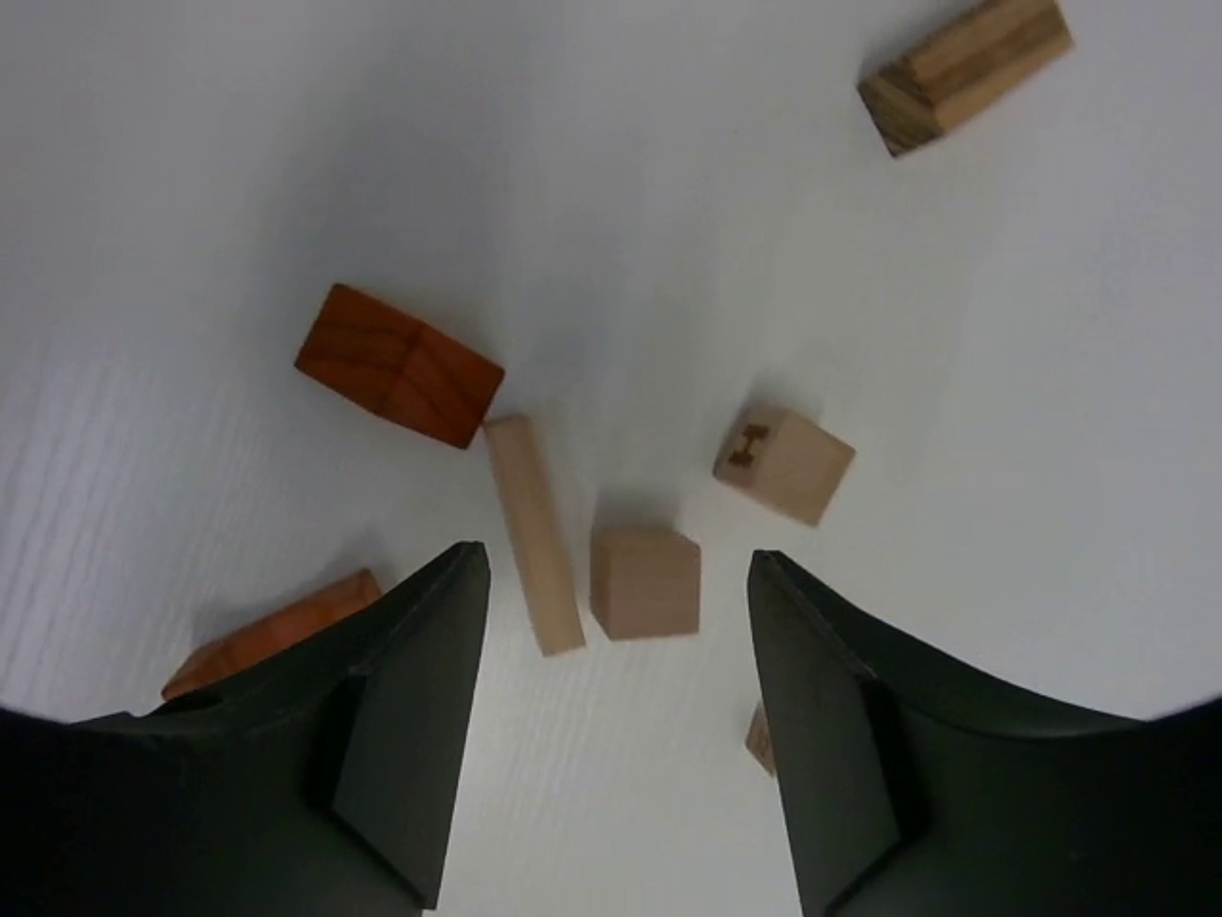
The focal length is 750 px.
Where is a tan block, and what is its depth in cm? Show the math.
Location: (642, 568)
Edge pixels: (592, 583), (699, 583)
Apparent size = 699 - 592 = 107 px
Physical size ~ 3.4 cm
Distance = focal length * physical size / apparent size = 750 * 3.4 / 107 = 23.8 cm
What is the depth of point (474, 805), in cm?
25.9
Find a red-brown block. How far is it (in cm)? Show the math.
Location: (375, 354)
Edge pixels: (313, 325), (485, 411)
Apparent size = sqrt((485 - 313)**2 + (411 - 325)**2) = 192 px
Physical size ~ 5.7 cm
Distance = focal length * physical size / apparent size = 750 * 5.7 / 192 = 22.3 cm
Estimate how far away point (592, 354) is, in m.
0.25
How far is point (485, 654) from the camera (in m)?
0.25
